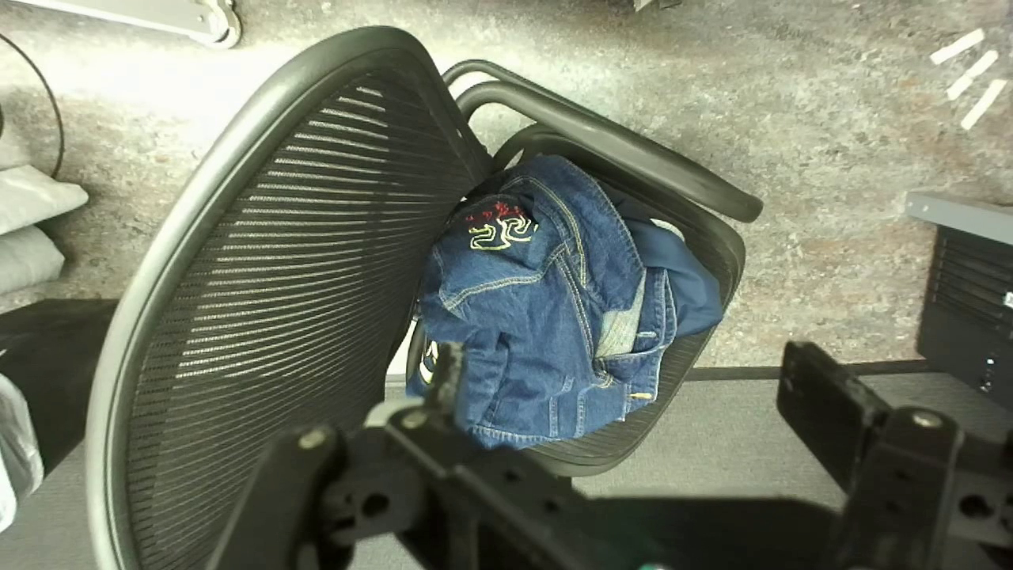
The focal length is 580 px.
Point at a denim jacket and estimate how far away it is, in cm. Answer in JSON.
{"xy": [543, 291], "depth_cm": 68.8}
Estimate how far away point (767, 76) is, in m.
1.187
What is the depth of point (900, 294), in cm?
130.6
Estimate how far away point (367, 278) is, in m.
0.625
